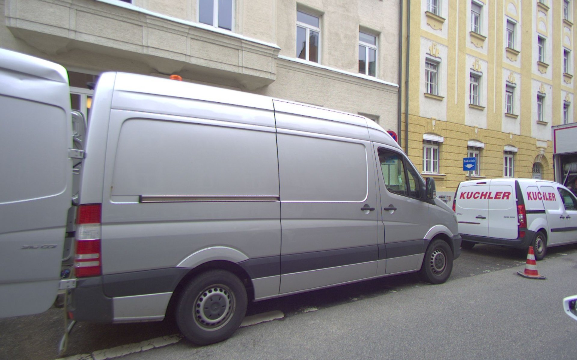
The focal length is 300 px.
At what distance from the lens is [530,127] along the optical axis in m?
19.5

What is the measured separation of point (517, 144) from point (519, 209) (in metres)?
15.7

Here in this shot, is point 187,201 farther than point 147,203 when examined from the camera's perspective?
Yes

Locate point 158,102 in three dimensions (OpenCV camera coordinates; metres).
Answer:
(-1.26, -0.73, 2.83)

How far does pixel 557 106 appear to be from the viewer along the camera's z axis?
21442 millimetres

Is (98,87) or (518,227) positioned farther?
(518,227)

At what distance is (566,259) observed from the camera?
20.5 feet

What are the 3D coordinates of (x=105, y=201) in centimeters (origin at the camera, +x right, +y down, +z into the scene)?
(-156, 16, 250)

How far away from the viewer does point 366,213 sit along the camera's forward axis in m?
3.98

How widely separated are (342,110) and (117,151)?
2.79 metres

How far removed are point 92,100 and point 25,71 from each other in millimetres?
474

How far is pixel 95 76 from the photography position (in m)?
2.61

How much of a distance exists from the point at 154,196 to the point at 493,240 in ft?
23.4

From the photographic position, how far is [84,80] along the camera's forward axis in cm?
290

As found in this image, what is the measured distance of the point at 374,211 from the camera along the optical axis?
403 centimetres

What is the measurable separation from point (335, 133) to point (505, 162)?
64.0 feet

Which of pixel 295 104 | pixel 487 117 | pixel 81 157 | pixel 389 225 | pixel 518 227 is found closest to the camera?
pixel 81 157

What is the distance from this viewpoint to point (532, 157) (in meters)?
20.0

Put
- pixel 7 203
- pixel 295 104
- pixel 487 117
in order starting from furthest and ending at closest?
pixel 487 117 > pixel 295 104 > pixel 7 203

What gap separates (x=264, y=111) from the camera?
11.3 feet

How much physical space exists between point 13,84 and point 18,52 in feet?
0.81

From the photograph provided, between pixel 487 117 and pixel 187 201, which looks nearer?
pixel 187 201

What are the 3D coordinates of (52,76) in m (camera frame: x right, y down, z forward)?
(-1.96, -0.84, 2.44)
